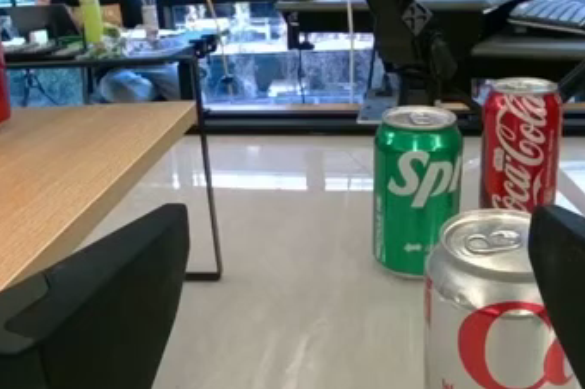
### Would a small pan to the right move the green can at column 417, row 145 closer to the edge of the picture? Return JSON.
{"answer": "no"}

### If I tell someone standing where the camera is to look left of the green can at column 417, row 145 to find the red-sided can at column 520, row 136, is that correct advice? Return JSON.
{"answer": "no"}

